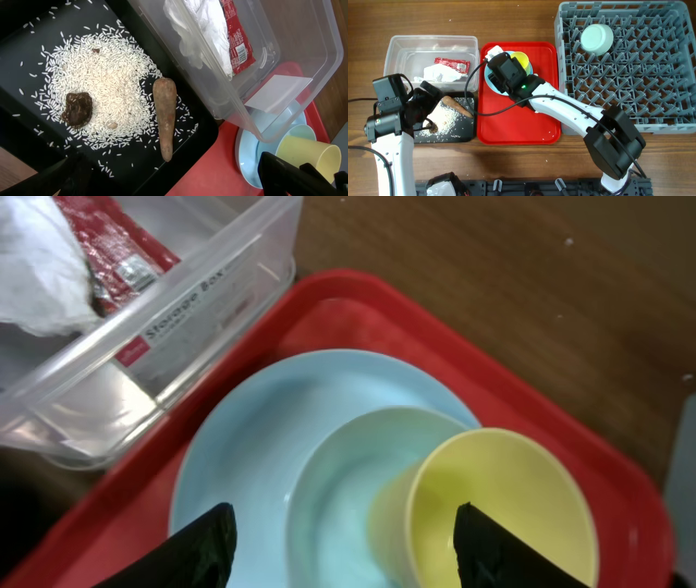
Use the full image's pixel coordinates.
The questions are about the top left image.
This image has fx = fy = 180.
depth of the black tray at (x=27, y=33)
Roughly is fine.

19cm

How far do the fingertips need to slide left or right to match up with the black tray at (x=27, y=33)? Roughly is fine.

16cm to the left

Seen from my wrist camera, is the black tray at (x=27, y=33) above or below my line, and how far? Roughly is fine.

5cm up

